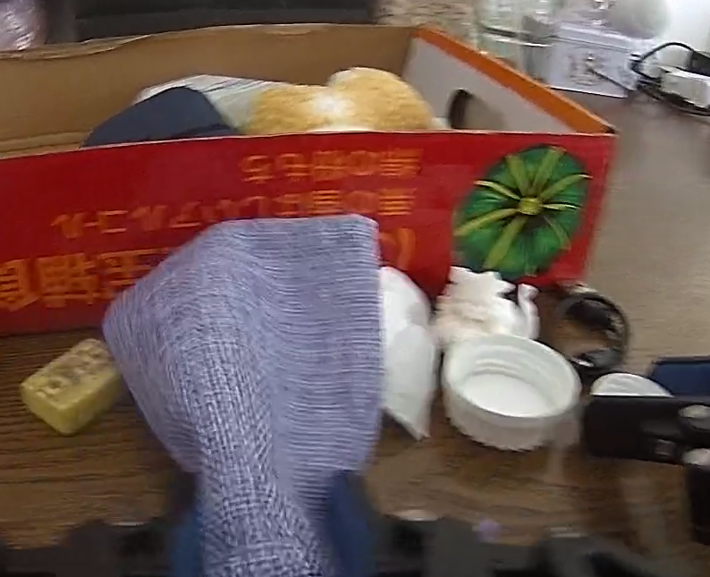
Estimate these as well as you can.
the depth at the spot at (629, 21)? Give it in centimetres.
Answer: 68.7 centimetres
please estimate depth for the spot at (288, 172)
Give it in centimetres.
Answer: 21.8 centimetres
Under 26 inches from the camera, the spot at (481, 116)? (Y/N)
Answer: Y
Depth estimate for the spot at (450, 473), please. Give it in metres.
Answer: 0.188 metres
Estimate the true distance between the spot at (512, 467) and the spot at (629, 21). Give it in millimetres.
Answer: 673 millimetres
